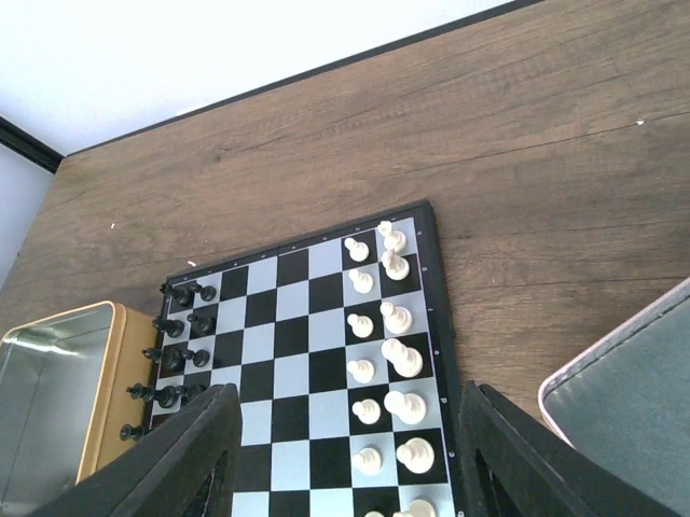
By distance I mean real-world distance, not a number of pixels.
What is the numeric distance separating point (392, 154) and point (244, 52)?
0.882ft

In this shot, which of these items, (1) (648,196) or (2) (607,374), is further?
(1) (648,196)

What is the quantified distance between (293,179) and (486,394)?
1.269 ft

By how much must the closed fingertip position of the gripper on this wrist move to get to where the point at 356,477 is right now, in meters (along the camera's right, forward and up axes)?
(0.007, 0.178, -0.109)

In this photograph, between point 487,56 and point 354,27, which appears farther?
point 354,27

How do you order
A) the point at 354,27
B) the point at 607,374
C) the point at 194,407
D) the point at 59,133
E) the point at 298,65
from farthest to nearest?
the point at 59,133, the point at 298,65, the point at 354,27, the point at 607,374, the point at 194,407

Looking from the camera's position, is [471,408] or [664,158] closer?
[471,408]

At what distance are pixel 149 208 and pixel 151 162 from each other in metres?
0.086

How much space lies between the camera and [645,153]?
296 millimetres

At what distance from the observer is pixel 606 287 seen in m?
0.271

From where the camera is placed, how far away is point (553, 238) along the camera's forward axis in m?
0.299

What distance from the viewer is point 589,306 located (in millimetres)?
271

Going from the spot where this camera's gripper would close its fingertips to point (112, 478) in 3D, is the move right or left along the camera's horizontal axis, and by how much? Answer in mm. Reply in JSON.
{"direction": "left", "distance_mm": 32}

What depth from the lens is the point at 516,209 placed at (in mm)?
321

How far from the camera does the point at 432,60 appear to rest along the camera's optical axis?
429 millimetres

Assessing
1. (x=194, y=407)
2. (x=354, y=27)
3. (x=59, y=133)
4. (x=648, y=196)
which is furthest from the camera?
(x=59, y=133)

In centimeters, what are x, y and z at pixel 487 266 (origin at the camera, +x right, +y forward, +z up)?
(10.8, 31.2, -0.6)

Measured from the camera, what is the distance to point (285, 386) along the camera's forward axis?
325 millimetres

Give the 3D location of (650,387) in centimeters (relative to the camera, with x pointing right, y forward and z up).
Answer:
(17.5, 23.7, -7.4)

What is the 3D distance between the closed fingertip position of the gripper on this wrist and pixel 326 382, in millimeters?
224

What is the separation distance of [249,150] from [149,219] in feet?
0.520

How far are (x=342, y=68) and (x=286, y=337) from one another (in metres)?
0.325

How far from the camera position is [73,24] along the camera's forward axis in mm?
511

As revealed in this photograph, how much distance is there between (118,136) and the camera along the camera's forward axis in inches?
27.47

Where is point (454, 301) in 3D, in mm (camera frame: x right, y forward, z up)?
(83, 312, -32)

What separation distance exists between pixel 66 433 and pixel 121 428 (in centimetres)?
14.3

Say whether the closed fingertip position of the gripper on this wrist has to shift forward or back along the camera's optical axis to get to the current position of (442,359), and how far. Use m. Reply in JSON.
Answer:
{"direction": "forward", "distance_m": 0.187}
